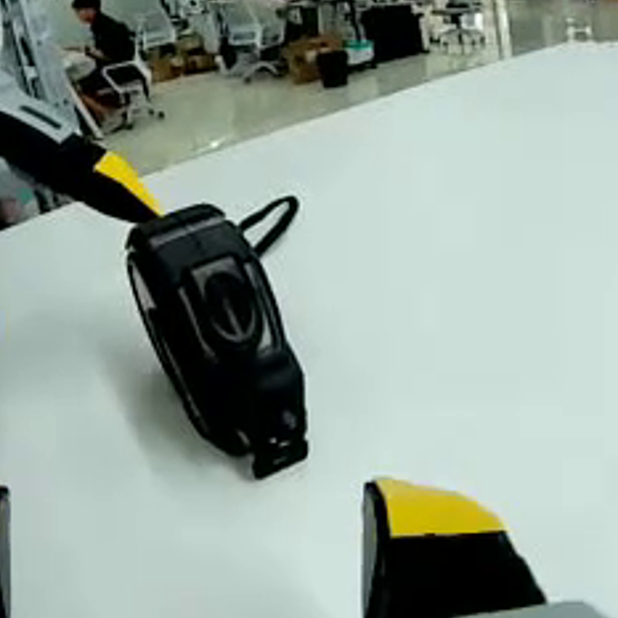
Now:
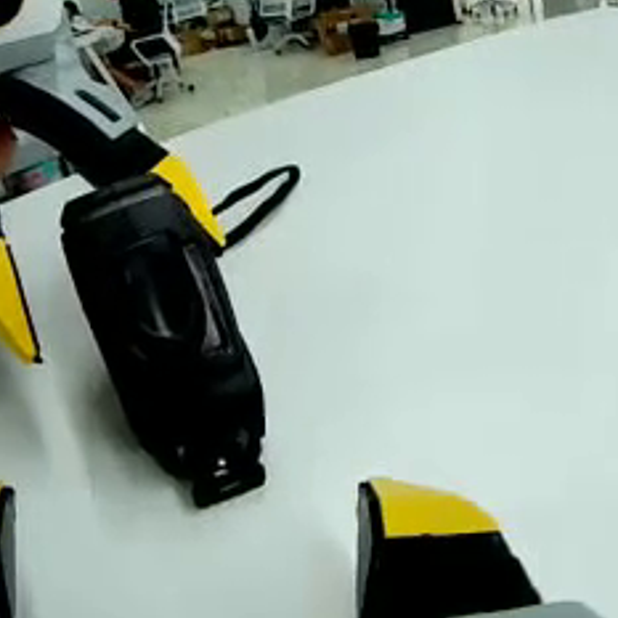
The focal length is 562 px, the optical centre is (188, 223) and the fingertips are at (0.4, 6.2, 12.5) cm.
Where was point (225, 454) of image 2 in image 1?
[276, 435]
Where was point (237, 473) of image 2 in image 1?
[290, 448]
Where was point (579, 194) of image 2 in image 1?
[547, 221]
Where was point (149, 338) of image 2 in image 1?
[219, 338]
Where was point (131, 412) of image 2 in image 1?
[193, 405]
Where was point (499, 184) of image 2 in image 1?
[476, 212]
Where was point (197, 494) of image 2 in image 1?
[257, 468]
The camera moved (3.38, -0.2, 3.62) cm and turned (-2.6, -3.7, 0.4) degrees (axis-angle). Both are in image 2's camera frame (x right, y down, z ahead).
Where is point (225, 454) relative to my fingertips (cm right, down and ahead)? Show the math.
In image 1: (276, 435)
Lens distortion: noticeable, but triangulation still works here
Corrected for the turn = (276, 435) rotated by (2.6, 3.7, -0.4) degrees = (313, 408)
Disparity in x = 313 - 225 = 88 px
Pixels from centre = 313 - 188 = 125 px
Depth = (focal length · move right - pixels from centre · move ahead) / disparity = (562 · 3.38 - 125 · 3.62) / 88 = (1899.56 - 452.5) / 88 = 1447.06 / 88 = 16.4 cm
Right of the camera ≈ 1.1 cm
Down from the camera ≈ 7.2 cm
Offset = (right, down, depth) - fingertips = (1.1, 7.2, 16.4) - (0.4, 6.2, 12.5) = (0.7, 1.0, 3.9) cm
Between the fingers? no
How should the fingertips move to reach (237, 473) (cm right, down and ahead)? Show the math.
In image 1: (290, 448)
Lens distortion: noticeable, but triangulation still works here
Corrected for the turn = (290, 448) rotated by (2.6, 3.7, -0.4) degrees = (327, 421)
Disparity in x = 327 - 237 = 90 px
Pixels from centre = 327 - 188 = 139 px
Depth = (focal length · move right - pixels from centre · move ahead) / disparity = (562 · 3.38 - 139 · 3.62) / 90 = (1899.56 - 503.18) / 90 = 1396.38 / 90 = 15.5 cm
Right of the camera ≈ 1.4 cm
Down from the camera ≈ 7.5 cm
Offset = (right, down, depth) - fingertips = (1.4, 7.5, 15.5) - (0.4, 6.2, 12.5) = (1.0, 1.3, 3.0) cm
Between the fingers? no
